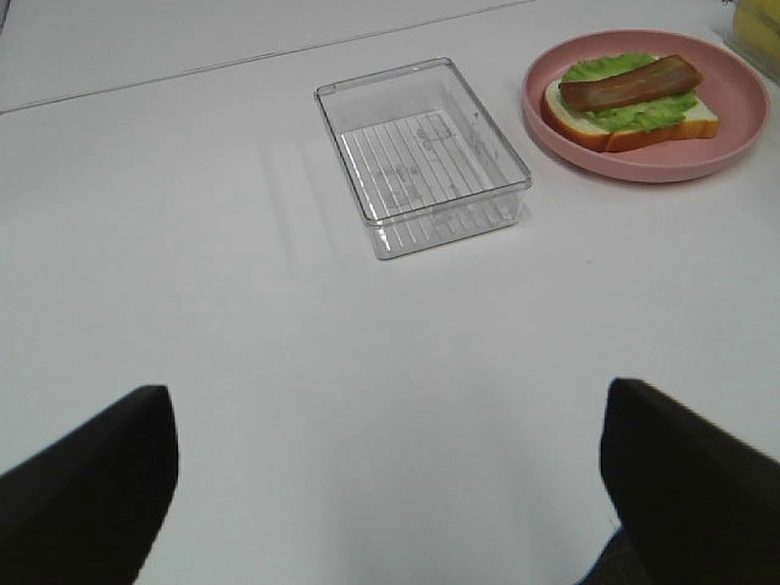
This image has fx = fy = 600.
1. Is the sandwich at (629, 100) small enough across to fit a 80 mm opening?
no
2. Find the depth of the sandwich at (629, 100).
The camera is 536 mm from the sandwich at (629, 100).
